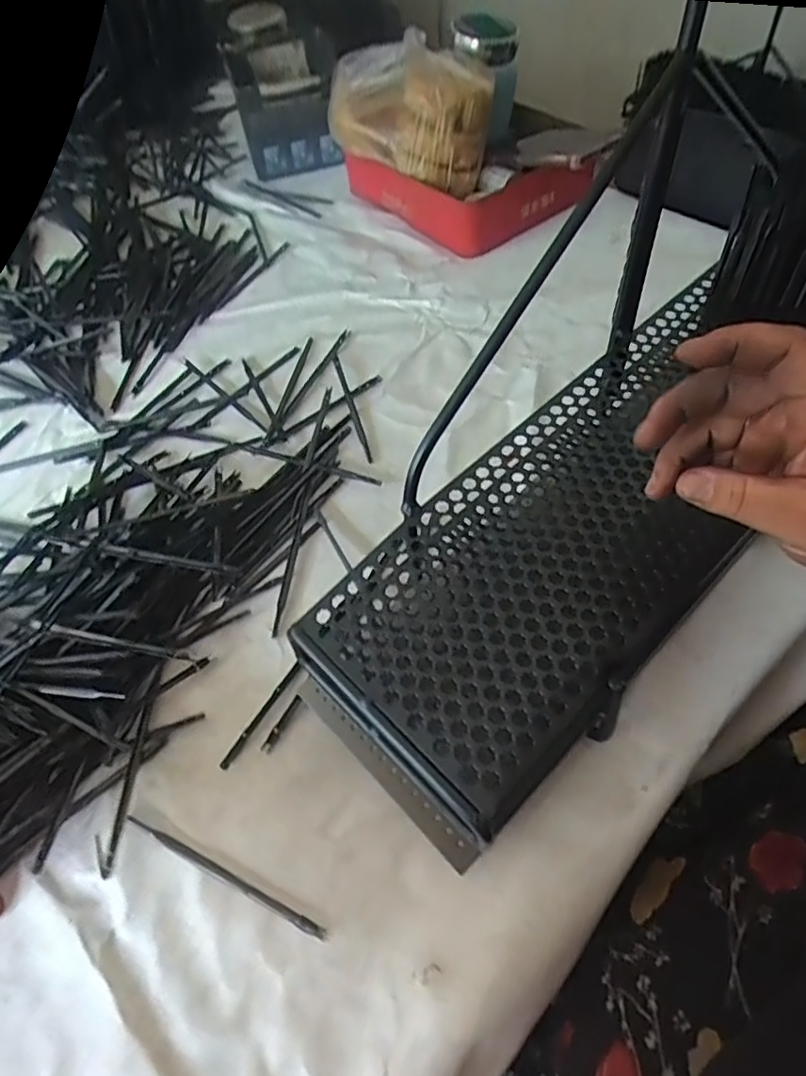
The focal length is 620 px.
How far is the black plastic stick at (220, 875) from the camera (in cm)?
35.3
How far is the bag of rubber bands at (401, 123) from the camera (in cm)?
68.2
